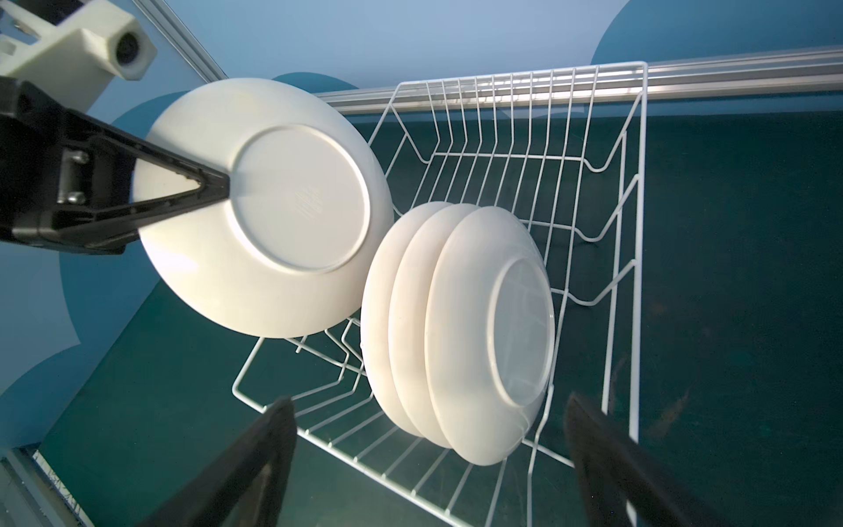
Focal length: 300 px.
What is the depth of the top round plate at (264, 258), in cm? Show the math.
Real size: about 17.2 cm
Edge pixels: (214, 321), (304, 92)
Size in the image = sqrt((304 - 214)^2 + (321 - 92)^2) = 246 px
Distance from the camera = focal length * real size / size in the image = 300 * 17.2 / 246 = 21.0 cm
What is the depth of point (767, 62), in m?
0.321
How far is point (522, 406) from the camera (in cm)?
22.8
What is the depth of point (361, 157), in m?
0.256
